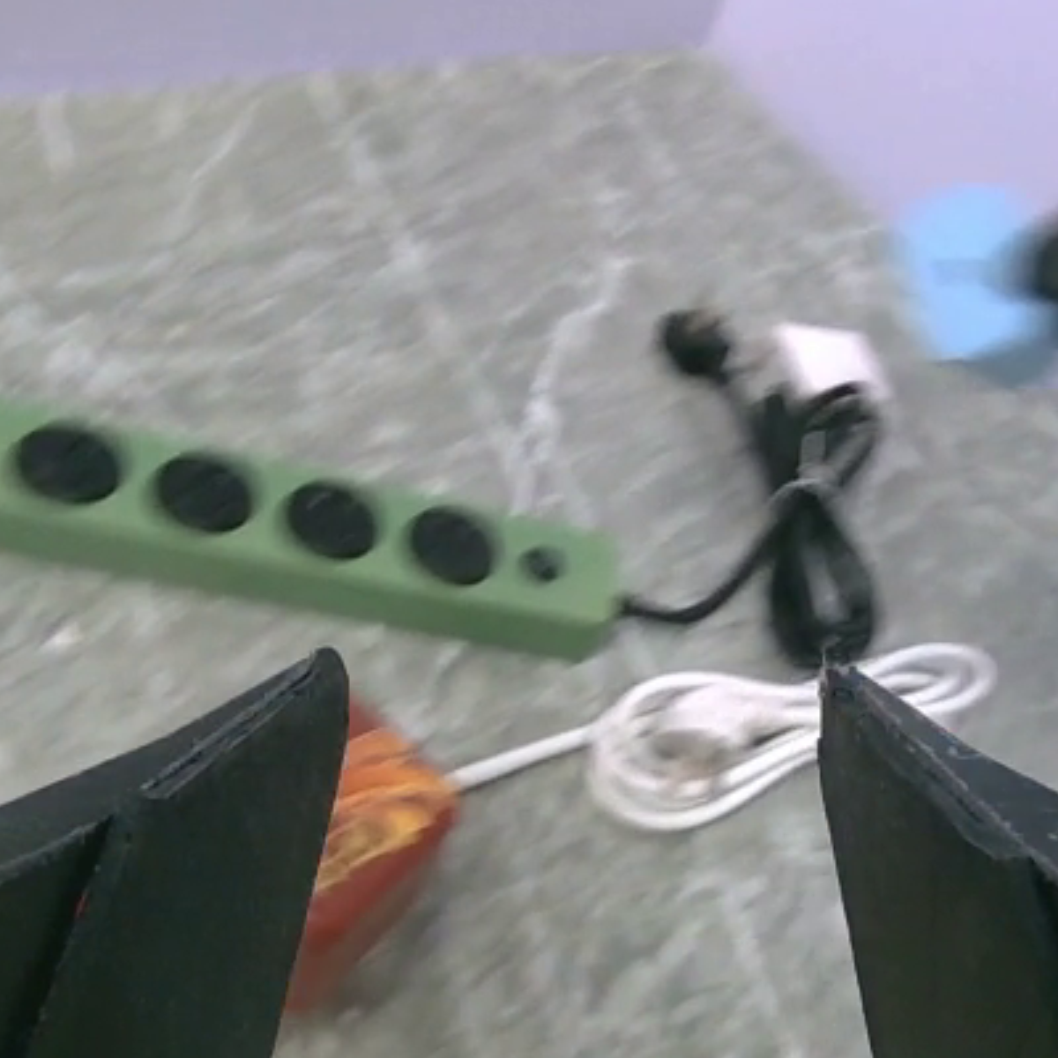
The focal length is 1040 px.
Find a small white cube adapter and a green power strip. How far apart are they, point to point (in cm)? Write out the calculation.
Small white cube adapter: at (821, 358), depth: about 55.3 cm
Green power strip: at (3, 477), depth: about 34.3 cm
Difference in the image plane: about 32.3 cm
Depth difference = 55.3 - 34.3 = 21.0 cm
Total distance = sqrt(difference in the image plane^2 + depth difference^2) = sqrt(32.3^2 + 21.0^2) = 38.5 cm
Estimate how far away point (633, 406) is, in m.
0.524
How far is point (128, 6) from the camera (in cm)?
50.4
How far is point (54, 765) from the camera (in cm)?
32.3
